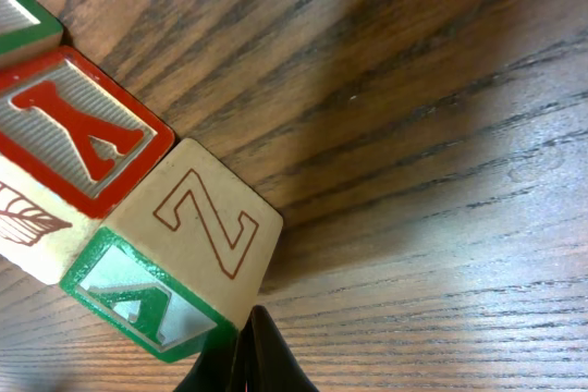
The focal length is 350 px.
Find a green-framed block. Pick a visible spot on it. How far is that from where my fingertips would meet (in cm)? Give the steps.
Where the fingertips would meet: at (243, 324), depth ~ 9.5 cm
Green-framed block: at (114, 279), depth ~ 6.6 cm
Forward = object depth - fingertip depth = 6.6 - 9.5 = -2.9 cm
Right of the fingertips ~ -2.4 cm
Down from the fingertips ~ -1.9 cm
Total distance = sqrt(forward**2 + right**2 + down**2) = sqrt((-2.9)**2 + (-2.4)**2 + (-1.9)**2) = 4.2 cm
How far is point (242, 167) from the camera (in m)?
0.079
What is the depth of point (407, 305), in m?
0.088
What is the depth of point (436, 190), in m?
0.067
